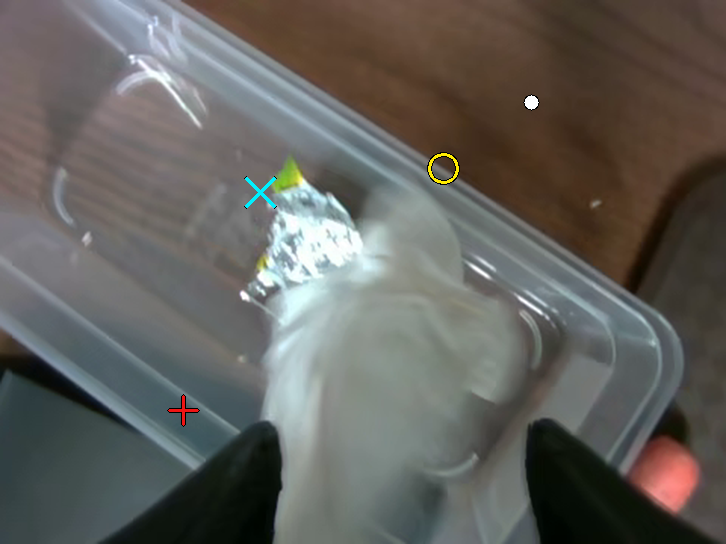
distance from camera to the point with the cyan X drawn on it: 27.8cm
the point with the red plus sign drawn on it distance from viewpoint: 27.5cm
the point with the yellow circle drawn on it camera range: 26.6cm
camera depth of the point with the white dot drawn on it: 26.3cm
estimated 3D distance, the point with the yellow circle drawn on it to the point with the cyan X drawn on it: 10.2cm
